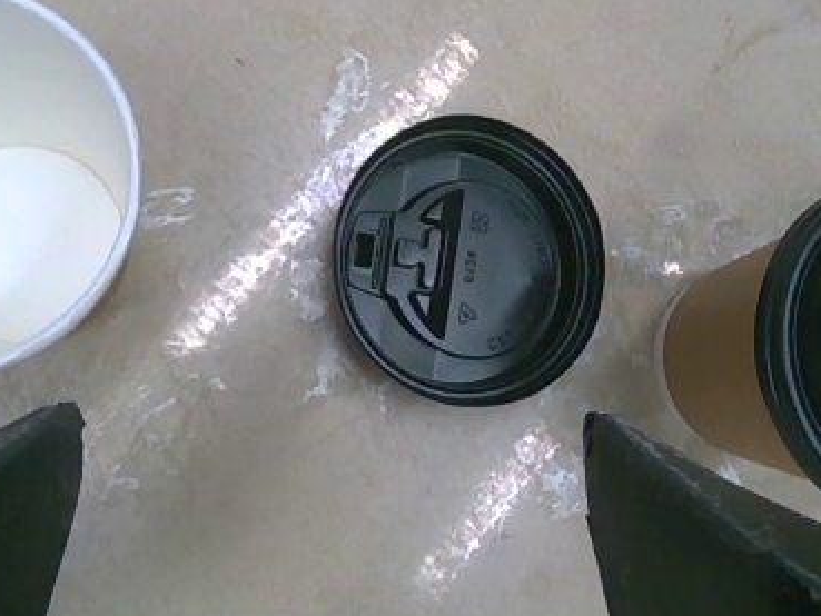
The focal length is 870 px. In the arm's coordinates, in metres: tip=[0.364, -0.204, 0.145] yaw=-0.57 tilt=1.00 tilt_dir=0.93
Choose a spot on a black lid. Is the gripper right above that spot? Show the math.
Black lid: pixel (468, 252)
Spot straight below the gripper: (299, 428)
Gap right in the picture ≈ 0.054 m
Gap up in the picture ≈ 0.057 m
Picture right, in the arm's axes = (cos(yaw), sin(yaw)) = (cos(-0.57), sin(-0.57)) = (0.842, -0.540)
Picture up, in the arm's axes = (-sin(yaw), cos(yaw)) = (0.540, 0.842)
Move = gap right × picture right + gap up × picture up = 0.054 × (0.842, -0.540) + 0.057 × (0.540, 0.842) = (0.076, 0.019) m
New position = tip + move = (0.364, -0.204) + (0.076, 0.019) = (0.440, -0.185) m
Length of the move = √(0.076² + 0.019²) = 0.078 m
Lined up (within 0.02 m)? 0.078 ≥ 0.02, so no
